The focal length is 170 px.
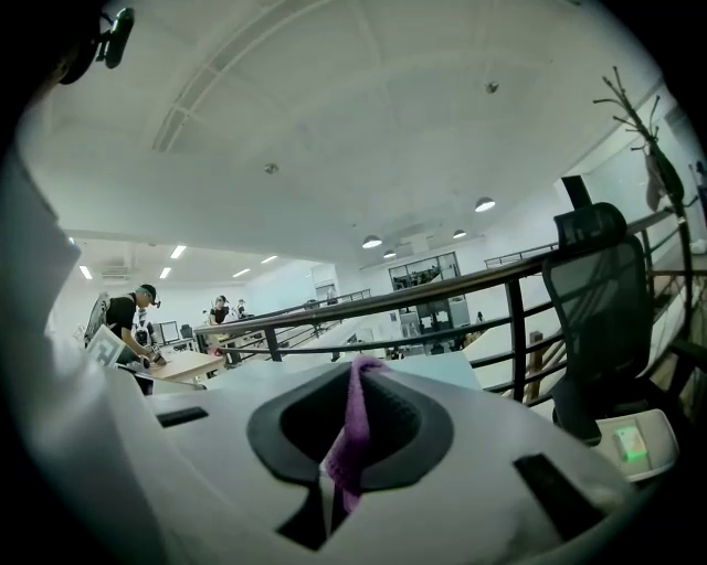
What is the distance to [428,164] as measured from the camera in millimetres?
2979

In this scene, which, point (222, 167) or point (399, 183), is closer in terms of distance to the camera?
point (222, 167)

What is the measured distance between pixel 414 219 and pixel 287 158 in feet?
13.286

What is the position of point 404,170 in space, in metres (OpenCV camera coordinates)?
(1.085, -2.286, 3.134)

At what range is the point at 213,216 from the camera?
2.042 metres

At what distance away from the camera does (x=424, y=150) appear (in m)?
2.636

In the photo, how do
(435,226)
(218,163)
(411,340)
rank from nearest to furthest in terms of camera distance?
(411,340)
(218,163)
(435,226)

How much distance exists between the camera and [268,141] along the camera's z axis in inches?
77.62

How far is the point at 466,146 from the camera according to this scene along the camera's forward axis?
7.890 feet

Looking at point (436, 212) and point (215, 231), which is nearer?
point (215, 231)

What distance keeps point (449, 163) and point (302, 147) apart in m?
2.988

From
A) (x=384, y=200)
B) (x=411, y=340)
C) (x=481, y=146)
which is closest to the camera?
(x=411, y=340)

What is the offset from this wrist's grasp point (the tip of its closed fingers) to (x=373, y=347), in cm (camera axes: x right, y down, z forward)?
(10.5, 29.2, 67.6)

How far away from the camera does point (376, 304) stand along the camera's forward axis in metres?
0.762

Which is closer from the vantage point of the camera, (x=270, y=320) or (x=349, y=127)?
(x=270, y=320)

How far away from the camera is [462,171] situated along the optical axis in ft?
10.116

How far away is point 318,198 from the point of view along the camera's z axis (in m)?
3.508

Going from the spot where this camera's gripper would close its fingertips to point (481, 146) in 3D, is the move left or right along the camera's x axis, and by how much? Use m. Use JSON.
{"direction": "right", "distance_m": 2.557}

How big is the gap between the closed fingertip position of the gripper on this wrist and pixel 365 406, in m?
0.036

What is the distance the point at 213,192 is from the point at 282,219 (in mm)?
1385

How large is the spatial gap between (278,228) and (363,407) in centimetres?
356.1

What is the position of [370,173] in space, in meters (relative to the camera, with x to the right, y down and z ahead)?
(0.343, -2.150, 3.132)

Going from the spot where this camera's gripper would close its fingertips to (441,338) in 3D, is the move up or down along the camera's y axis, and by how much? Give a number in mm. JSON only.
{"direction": "down", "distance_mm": 220}

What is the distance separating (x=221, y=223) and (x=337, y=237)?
3089mm

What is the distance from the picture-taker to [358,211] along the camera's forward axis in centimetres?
427.9

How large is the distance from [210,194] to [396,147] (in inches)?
127.81

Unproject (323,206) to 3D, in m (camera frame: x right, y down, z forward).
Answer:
(-0.750, -1.705, 3.827)
